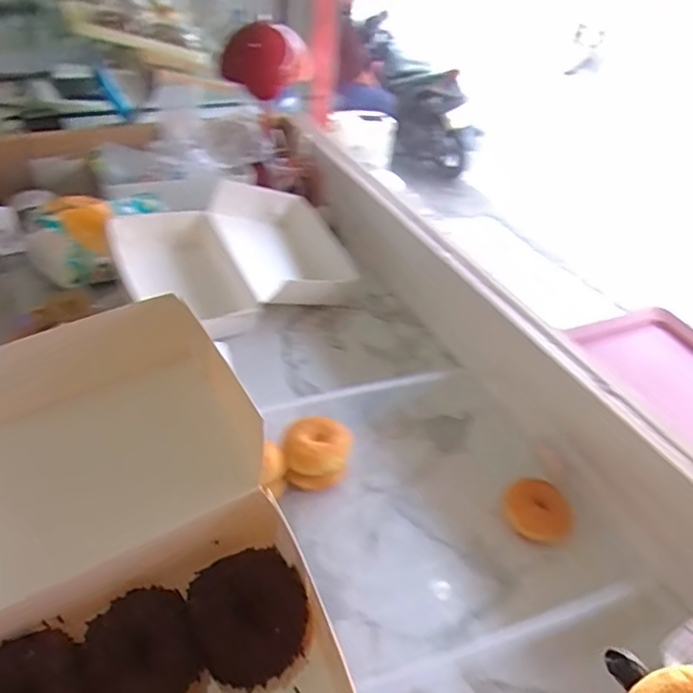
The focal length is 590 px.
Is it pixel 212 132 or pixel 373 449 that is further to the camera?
pixel 212 132

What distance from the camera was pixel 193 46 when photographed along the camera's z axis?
1378mm

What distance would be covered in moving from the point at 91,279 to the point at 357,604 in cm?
57.3

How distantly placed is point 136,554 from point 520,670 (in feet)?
1.129

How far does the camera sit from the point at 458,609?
1.704 ft

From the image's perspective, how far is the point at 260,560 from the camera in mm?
353

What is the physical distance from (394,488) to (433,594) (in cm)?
12.0

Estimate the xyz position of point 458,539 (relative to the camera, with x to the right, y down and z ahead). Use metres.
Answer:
(0.110, 0.189, 0.576)

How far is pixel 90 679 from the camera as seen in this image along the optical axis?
0.309 m

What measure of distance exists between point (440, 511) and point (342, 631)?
0.160 meters

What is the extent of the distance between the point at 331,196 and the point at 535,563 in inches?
25.37

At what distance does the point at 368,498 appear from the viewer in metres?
0.604

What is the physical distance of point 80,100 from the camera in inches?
50.29

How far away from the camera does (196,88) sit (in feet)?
3.754

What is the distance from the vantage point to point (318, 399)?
0.635 meters

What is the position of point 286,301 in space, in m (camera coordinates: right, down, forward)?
(-0.078, -0.059, 0.767)

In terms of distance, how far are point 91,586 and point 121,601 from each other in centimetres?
1.9

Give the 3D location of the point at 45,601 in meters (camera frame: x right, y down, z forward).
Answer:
(-0.167, 0.142, 0.326)

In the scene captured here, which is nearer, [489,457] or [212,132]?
[489,457]

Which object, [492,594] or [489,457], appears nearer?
[492,594]

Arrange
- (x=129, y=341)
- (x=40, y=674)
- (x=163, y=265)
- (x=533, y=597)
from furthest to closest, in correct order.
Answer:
(x=163, y=265) → (x=533, y=597) → (x=129, y=341) → (x=40, y=674)

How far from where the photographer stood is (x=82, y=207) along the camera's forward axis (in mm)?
783

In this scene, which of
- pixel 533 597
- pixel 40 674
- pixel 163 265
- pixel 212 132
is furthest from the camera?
pixel 212 132
